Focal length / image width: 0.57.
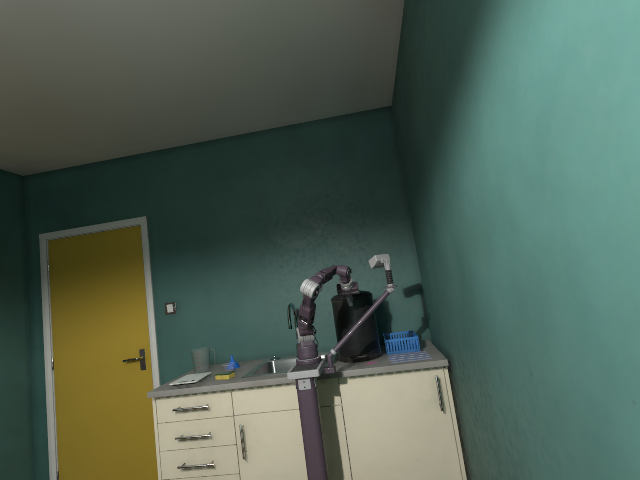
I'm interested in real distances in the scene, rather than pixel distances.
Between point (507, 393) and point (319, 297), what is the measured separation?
63.37 inches

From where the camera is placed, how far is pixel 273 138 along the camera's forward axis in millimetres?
2749

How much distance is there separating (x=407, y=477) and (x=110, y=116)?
8.610 feet

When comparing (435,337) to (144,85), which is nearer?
(144,85)

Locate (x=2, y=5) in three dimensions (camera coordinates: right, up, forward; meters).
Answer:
(-1.194, 0.882, 1.402)

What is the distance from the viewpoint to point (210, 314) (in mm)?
2671

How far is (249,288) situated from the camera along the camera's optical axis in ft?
8.704

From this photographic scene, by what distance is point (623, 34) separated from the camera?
0.439 meters

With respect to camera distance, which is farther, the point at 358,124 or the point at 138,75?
the point at 358,124

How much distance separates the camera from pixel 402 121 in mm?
2258

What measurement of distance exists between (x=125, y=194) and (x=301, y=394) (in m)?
2.111

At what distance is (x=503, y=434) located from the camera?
3.816ft

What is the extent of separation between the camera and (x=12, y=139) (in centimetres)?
240.1

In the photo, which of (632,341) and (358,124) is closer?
(632,341)

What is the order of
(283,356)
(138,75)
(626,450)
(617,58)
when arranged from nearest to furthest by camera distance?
(617,58) → (626,450) → (138,75) → (283,356)

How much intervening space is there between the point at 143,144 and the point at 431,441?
2.661 m

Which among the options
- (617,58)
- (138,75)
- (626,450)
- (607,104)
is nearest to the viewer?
(617,58)

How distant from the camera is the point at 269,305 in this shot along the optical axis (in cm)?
262.1

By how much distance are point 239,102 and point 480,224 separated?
178.2 centimetres

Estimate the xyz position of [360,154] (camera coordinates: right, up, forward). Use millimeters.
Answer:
(288, 607, 2649)

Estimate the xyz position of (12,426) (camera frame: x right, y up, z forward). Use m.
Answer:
(-2.154, -1.306, 2.611)

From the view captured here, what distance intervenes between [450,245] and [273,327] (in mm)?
1514

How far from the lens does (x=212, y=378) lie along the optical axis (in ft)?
7.106
